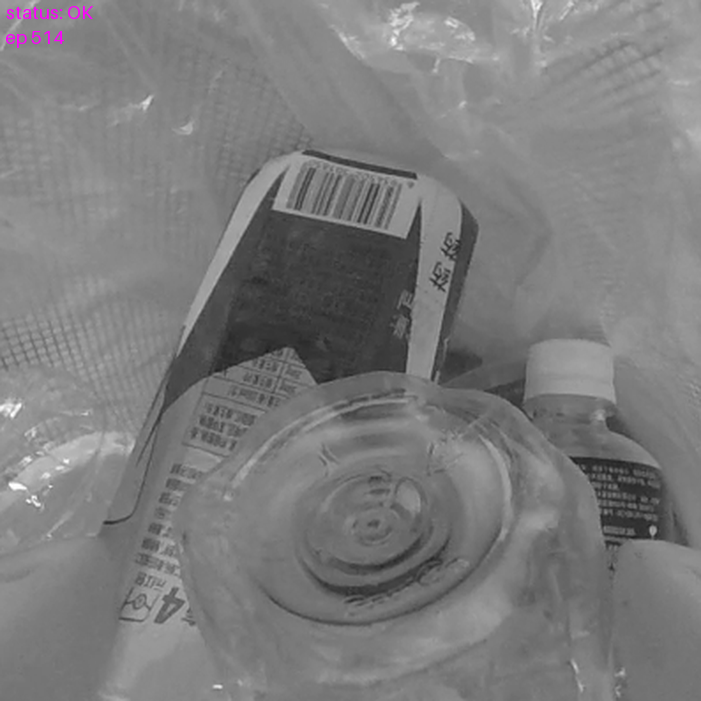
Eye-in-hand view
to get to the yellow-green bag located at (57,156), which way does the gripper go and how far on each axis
You'd move 7.0 centimeters to the left, 3.4 centimeters up and 9.2 centimeters forward.
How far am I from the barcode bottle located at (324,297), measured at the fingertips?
I estimate 7.8 centimeters.
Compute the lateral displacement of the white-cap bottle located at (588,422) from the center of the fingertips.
Roughly 7.8 centimeters to the right.
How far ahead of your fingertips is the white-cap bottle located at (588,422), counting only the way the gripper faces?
Looks like 12.8 centimeters.
